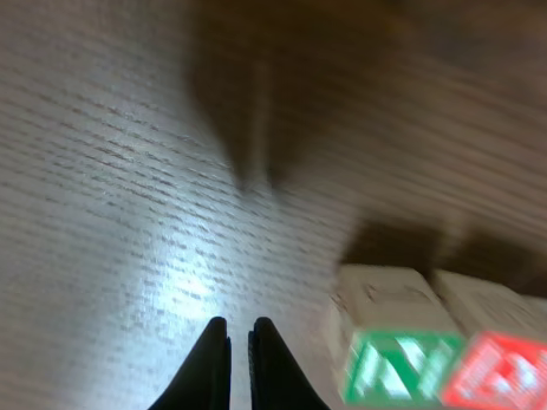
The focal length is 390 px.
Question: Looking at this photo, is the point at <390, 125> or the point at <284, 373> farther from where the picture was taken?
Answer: point at <390, 125>

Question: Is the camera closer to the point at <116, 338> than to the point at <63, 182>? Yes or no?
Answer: No

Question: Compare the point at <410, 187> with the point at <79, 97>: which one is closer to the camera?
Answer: point at <79, 97>

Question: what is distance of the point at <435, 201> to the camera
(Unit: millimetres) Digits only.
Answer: 124

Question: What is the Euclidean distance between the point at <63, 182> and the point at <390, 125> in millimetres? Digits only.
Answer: 97

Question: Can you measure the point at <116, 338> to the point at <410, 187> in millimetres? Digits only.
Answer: 115

